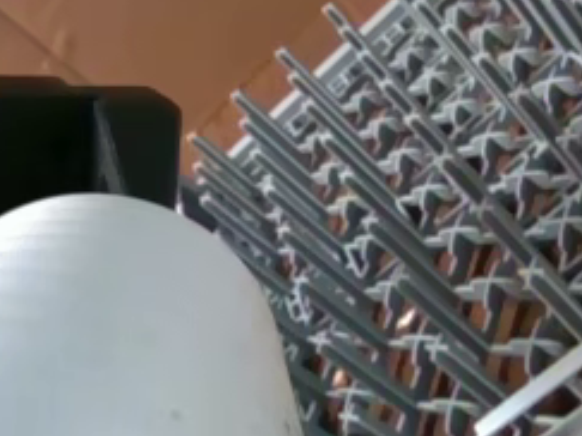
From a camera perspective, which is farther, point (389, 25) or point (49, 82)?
point (389, 25)

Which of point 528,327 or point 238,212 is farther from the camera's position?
point 238,212

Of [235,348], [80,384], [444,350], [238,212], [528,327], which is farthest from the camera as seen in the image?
[238,212]

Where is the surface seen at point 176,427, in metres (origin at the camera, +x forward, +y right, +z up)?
(0.070, -0.010, -0.019)

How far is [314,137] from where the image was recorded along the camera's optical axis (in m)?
0.656

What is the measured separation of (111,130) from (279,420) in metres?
0.101

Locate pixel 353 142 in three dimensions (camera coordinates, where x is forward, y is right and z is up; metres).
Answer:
(0.589, 0.047, 0.057)

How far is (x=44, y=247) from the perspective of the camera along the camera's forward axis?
9.8 cm

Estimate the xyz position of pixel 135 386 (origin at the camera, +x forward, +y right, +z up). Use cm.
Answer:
(7.3, -1.4, -1.6)

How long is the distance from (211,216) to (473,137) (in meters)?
0.215

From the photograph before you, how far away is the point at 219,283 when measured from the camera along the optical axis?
0.358 feet

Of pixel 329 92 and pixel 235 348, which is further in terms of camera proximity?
pixel 329 92

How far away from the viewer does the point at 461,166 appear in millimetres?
455

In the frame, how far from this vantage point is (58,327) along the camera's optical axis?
7.9 centimetres

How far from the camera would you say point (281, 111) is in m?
0.698

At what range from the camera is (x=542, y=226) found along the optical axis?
44.0 cm

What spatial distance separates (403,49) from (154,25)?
0.296 metres

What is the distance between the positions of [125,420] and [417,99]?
52.3cm

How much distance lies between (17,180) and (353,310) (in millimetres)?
306

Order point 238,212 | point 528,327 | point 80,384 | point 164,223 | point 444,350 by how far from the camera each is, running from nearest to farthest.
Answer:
point 80,384
point 164,223
point 444,350
point 528,327
point 238,212

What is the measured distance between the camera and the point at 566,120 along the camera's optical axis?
476mm

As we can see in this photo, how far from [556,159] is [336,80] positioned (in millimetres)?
272

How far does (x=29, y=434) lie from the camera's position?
6.1 cm
